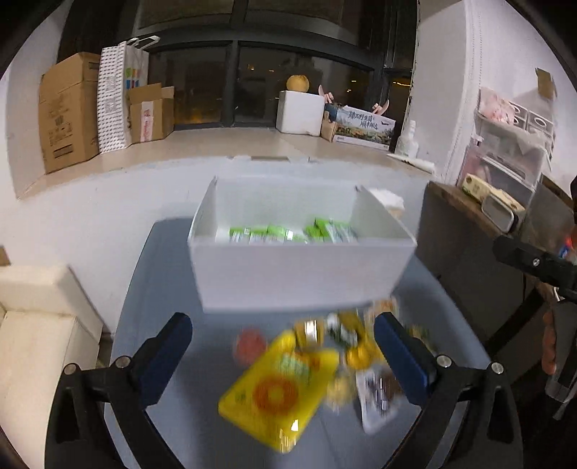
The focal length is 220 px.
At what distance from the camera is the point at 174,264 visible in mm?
348

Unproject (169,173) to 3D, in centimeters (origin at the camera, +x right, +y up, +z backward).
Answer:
(-25.6, 17.0, -42.5)

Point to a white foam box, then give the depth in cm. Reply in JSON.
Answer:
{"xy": [300, 112], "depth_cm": 74.6}

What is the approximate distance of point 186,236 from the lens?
41.6 cm

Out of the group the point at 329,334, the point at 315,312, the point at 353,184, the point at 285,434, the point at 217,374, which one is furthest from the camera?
the point at 353,184

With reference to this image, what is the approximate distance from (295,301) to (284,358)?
0.285ft

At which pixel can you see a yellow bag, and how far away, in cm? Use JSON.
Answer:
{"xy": [278, 390], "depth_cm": 19.7}

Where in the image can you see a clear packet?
(379, 400)

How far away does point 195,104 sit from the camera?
2.509 feet

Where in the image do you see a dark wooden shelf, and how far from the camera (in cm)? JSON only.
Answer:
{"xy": [465, 231], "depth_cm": 91.4}

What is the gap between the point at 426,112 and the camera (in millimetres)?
624

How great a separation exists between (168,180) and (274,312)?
1.215ft

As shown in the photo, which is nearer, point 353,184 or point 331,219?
point 353,184

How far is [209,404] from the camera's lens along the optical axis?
0.608 feet

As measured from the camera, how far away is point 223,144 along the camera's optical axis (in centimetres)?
55.7

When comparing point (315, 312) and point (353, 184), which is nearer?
point (315, 312)

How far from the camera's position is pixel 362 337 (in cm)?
24.2

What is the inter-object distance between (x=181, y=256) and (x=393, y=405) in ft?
1.306

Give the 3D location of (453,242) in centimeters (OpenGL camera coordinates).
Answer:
(91.1, 3.9, -94.0)

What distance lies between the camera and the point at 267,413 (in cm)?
17.9

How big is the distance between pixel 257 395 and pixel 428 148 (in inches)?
36.93
